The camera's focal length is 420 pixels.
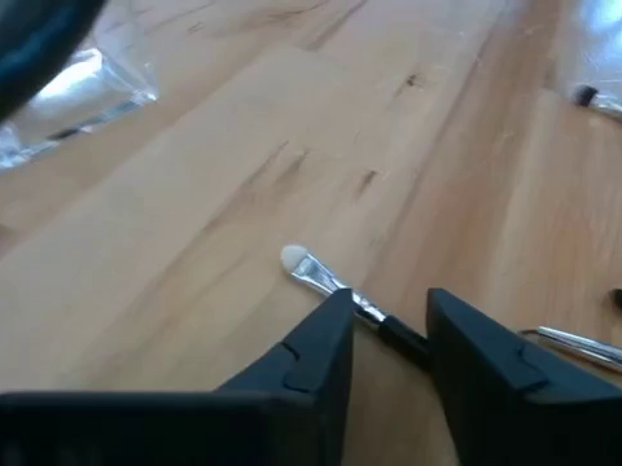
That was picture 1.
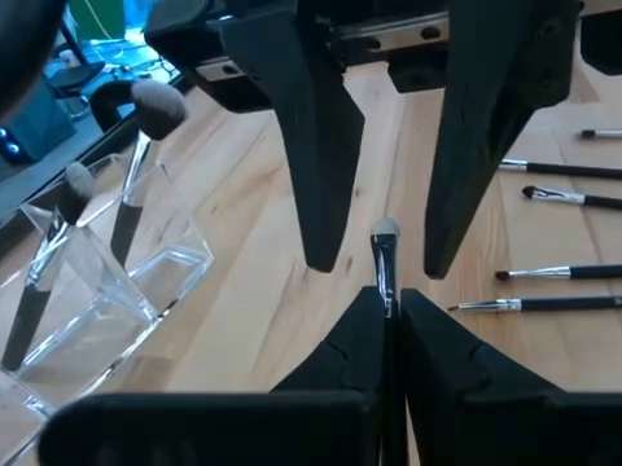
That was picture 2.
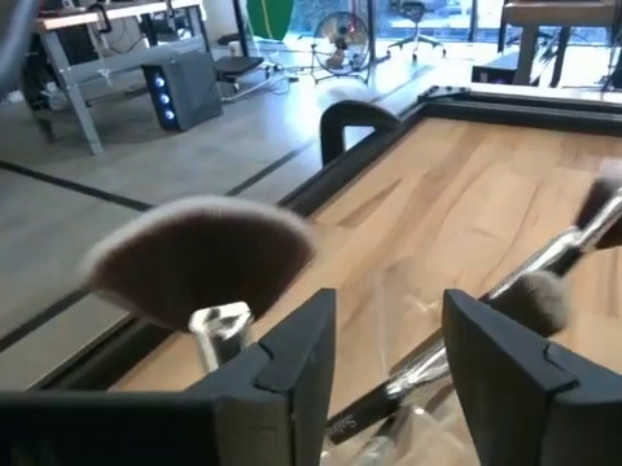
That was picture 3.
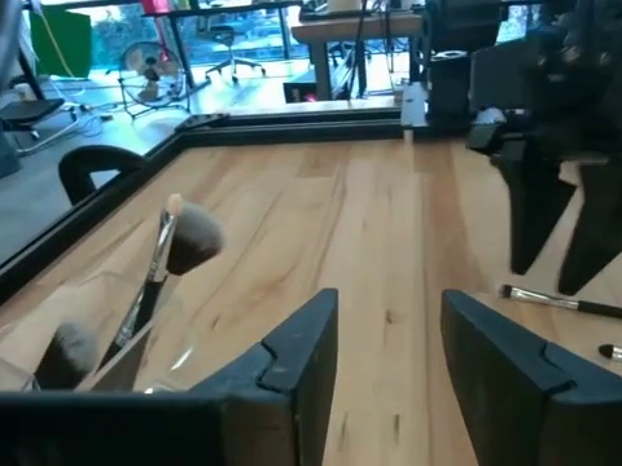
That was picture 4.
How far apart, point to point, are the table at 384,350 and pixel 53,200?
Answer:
281.2 cm.
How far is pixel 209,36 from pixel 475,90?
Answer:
410.5 cm.
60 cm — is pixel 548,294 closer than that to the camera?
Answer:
Yes.
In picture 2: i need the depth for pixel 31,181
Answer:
278.7 cm.
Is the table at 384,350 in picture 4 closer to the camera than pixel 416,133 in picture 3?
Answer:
Yes.
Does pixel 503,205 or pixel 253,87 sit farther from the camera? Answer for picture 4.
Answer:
Pixel 253,87.
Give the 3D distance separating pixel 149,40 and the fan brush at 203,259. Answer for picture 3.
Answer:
394.8 cm.
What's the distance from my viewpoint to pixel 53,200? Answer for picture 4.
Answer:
259.4 cm.
